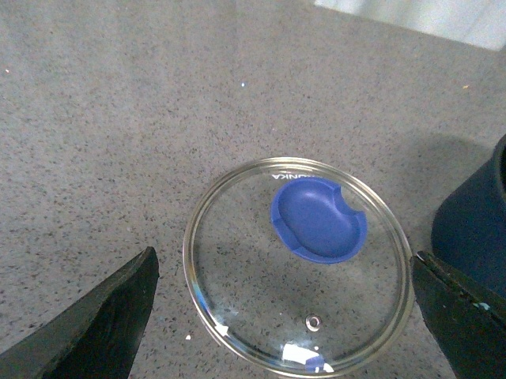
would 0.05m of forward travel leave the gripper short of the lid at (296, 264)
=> yes
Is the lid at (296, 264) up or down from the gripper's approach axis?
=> It's down.
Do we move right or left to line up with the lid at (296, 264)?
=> Right, I think.
